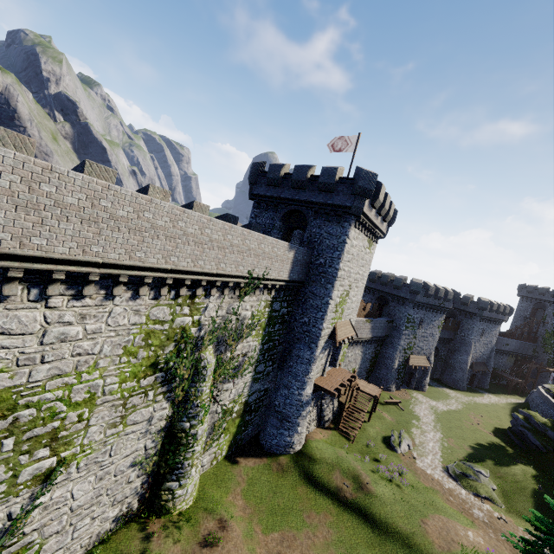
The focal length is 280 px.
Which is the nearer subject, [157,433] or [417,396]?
[157,433]

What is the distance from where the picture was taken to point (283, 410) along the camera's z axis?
22281 mm

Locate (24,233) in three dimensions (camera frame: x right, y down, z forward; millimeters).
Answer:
(-6782, -1175, 7445)

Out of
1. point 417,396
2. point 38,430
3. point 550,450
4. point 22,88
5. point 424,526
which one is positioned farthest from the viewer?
point 22,88

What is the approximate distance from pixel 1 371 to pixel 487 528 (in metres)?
31.2

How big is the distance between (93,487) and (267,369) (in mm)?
12912

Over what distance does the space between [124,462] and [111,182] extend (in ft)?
42.6

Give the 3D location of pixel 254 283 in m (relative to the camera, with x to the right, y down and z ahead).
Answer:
(-1.42, 0.40, 17.09)

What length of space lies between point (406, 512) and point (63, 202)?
26.4 m

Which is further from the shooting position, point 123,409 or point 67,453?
point 123,409

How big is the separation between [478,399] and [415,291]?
25.9 m

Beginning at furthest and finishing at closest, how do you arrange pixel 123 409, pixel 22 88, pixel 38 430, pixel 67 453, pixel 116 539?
pixel 22 88, pixel 116 539, pixel 123 409, pixel 67 453, pixel 38 430

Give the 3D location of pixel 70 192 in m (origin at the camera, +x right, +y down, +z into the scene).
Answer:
(-6.00, -2.45, 8.05)

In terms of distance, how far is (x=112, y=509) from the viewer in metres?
13.0

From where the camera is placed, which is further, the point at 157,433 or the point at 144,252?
the point at 157,433

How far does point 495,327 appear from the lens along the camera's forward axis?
54625 mm

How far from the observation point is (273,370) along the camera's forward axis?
923 inches

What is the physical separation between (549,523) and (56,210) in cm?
2441

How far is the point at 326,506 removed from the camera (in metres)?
19.0

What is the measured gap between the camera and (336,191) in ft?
70.3

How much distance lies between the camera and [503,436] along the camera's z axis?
3675 centimetres

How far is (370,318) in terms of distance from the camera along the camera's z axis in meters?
38.8

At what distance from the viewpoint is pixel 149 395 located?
42.8 ft
